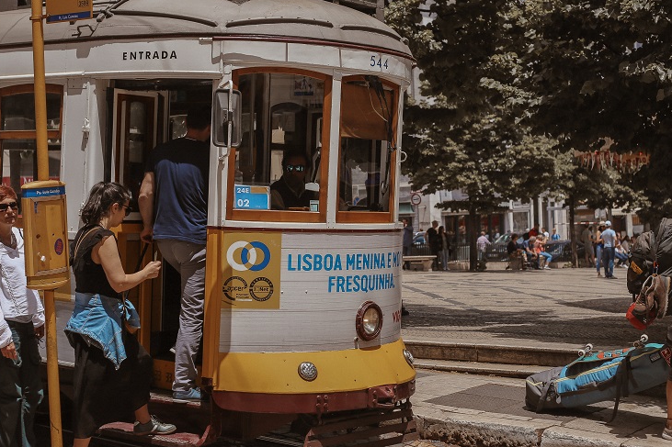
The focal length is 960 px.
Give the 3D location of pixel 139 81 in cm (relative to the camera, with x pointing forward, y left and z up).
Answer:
(704, 143, 104)

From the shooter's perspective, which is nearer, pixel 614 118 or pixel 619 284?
pixel 614 118

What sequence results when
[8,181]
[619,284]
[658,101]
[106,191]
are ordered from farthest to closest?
[619,284] → [658,101] → [8,181] → [106,191]

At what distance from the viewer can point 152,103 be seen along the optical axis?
24.3ft

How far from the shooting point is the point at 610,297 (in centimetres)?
1852

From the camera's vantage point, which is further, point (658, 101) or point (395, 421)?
point (658, 101)

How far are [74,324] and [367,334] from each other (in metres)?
1.98

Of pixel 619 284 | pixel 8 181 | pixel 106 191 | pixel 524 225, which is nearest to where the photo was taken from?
pixel 106 191

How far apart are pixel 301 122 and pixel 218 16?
923mm

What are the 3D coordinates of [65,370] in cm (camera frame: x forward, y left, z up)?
(727, 202, -110)

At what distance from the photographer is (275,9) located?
670 cm

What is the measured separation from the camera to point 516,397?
29.5 feet

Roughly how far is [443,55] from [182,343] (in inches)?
329

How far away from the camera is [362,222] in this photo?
6.91 meters

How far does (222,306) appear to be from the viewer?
21.1 ft

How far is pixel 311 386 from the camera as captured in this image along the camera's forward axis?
21.1 ft

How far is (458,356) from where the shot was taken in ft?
35.9

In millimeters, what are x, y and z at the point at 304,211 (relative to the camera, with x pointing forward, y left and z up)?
(6634, 215, 82)

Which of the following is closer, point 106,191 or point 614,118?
point 106,191

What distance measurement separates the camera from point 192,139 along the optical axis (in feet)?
22.4

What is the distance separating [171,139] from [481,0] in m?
8.02

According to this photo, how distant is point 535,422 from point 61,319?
151 inches

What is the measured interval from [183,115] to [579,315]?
9111 mm
